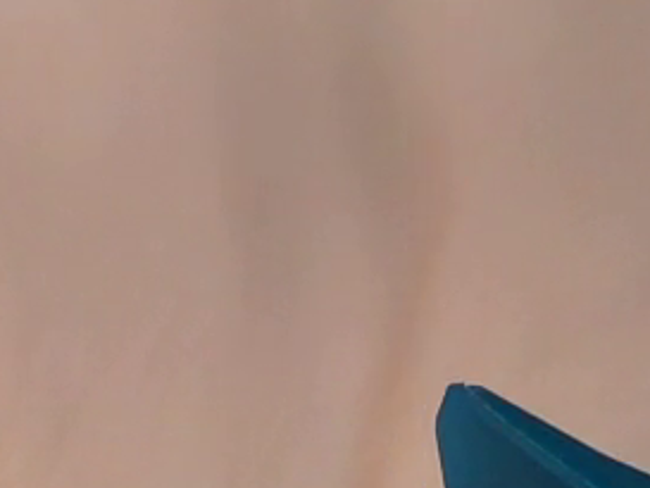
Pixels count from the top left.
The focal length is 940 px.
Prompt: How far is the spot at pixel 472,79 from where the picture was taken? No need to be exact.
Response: 12 inches

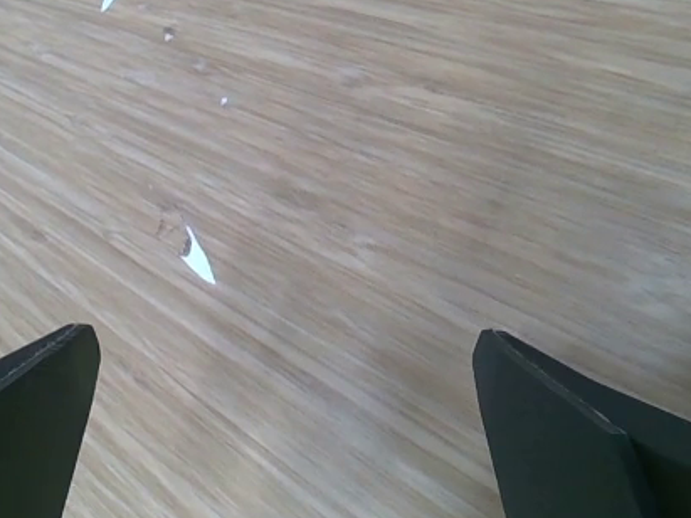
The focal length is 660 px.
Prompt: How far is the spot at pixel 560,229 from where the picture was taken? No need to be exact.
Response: 7 inches

